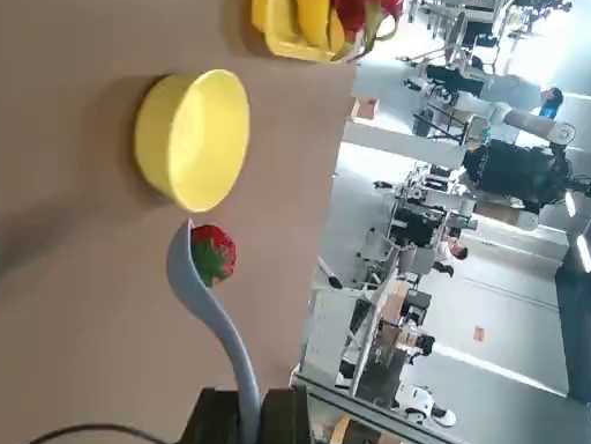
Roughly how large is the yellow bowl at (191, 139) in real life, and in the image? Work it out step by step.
True size: about 10.9 cm
Opposite edges: (191, 75), (191, 211)
Apparent size = 211 - 75 = 136 px
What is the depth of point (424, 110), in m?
5.585
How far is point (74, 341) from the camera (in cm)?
36.8
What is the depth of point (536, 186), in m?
2.051
